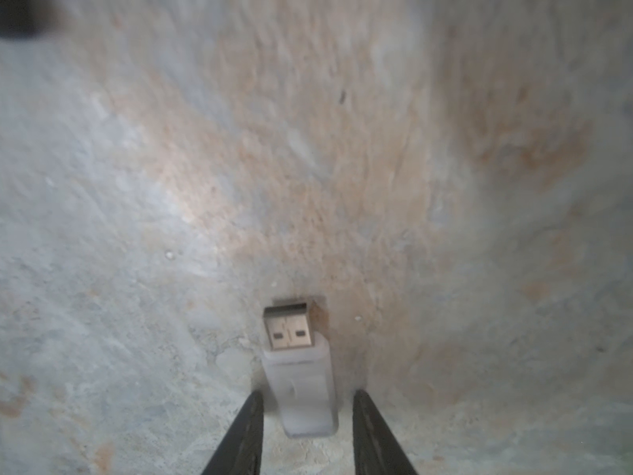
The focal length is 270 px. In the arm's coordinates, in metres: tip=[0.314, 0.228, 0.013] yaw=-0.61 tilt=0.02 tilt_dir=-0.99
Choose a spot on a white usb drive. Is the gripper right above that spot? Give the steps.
White usb drive: pixel (300, 383)
Spot straight below the gripper: (308, 403)
Offset right in the picture ≈ -0.003 m
Offset up in the picture ≈ 0.013 m
Picture right, in the arm's axes = (cos(yaw), sin(yaw)) = (cos(-0.61), sin(-0.61)) = (0.820, -0.573)
Picture up, in the arm's axes = (-sin(yaw), cos(yaw)) = (0.573, 0.820)
Move = offset right · picture right + offset up · picture up = -0.003 · (0.820, -0.573) + 0.013 · (0.573, 0.820) = (0.005, 0.012) m
Target = tip + move = (0.314, 0.228) + (0.005, 0.012) = (0.319, 0.240) m
Length of the move = √(0.005² + 0.012²) = 0.013 m
Lined up (within 0.02 m)? 0.013 < 0.02, so yes
